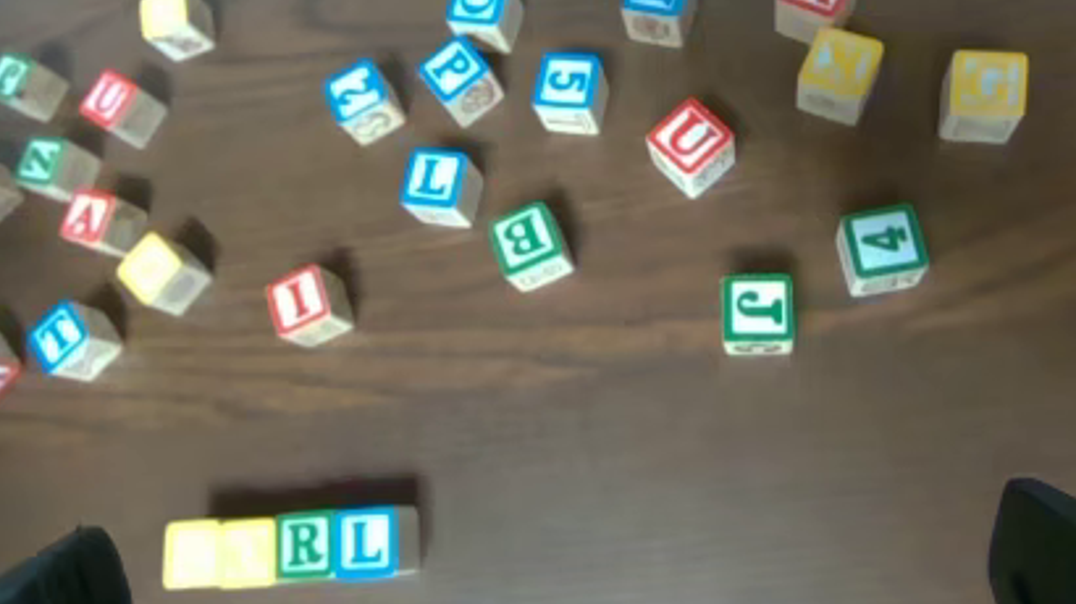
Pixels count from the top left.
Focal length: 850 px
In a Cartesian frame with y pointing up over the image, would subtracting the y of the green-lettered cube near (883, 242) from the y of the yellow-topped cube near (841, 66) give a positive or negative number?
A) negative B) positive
B
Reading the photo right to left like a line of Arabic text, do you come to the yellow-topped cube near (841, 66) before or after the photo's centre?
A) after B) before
B
